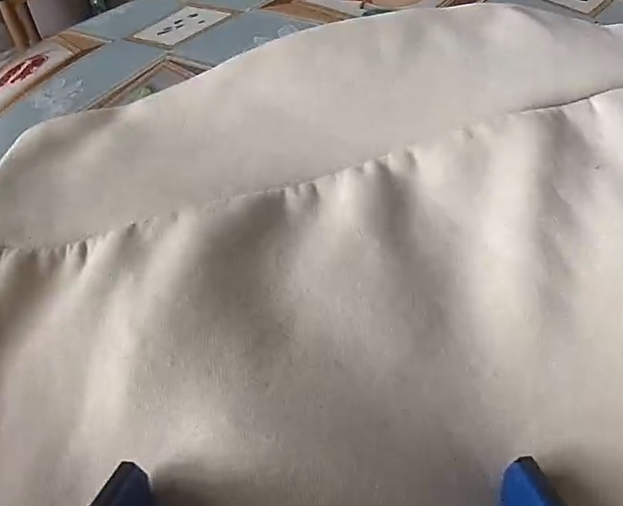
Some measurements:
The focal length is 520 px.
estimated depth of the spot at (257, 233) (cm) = 16
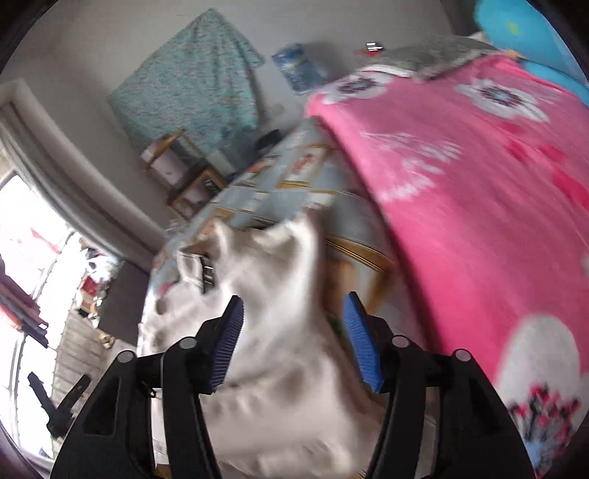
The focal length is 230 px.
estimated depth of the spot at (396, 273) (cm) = 23
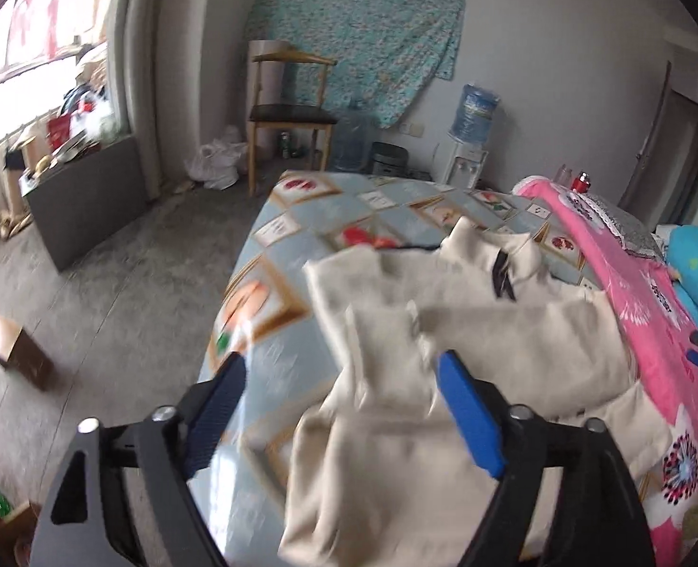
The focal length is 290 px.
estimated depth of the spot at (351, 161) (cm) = 178
